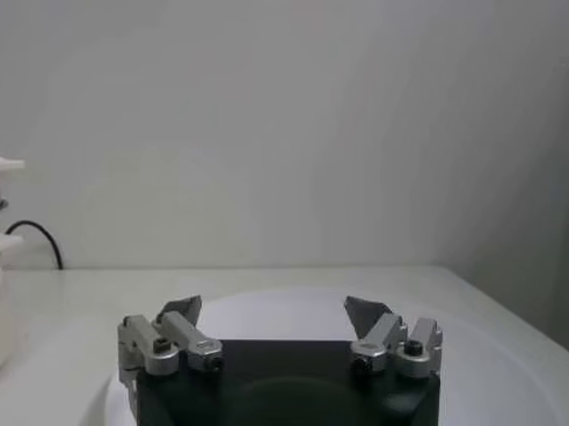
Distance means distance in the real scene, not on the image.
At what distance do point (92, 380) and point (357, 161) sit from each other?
465mm

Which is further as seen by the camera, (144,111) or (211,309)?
(144,111)

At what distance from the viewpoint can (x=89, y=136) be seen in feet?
1.91

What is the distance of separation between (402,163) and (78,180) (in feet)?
1.71

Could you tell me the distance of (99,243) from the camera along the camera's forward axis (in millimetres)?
610

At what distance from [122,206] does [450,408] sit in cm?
52.1

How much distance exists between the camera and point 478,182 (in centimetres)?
62.7

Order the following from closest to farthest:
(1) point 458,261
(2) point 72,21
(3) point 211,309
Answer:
(3) point 211,309
(2) point 72,21
(1) point 458,261

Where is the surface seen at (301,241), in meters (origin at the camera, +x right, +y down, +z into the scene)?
(0.027, 0.047, 0.627)

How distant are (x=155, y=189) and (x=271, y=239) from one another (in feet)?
0.67

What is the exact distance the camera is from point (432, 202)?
628mm

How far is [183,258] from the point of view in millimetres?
621

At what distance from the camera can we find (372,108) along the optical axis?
59.5cm

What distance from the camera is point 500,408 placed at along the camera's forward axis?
280 millimetres

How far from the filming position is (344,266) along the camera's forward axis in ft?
2.08

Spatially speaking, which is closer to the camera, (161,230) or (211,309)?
(211,309)

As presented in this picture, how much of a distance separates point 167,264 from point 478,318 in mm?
452

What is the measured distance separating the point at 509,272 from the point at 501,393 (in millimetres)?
425

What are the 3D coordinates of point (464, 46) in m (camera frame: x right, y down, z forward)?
(0.267, -0.248, 0.586)

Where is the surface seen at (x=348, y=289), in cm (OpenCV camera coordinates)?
(8.7, 10.7, 53.2)

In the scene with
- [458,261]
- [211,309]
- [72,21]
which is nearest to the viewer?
[211,309]

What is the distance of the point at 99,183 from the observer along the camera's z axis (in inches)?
23.33
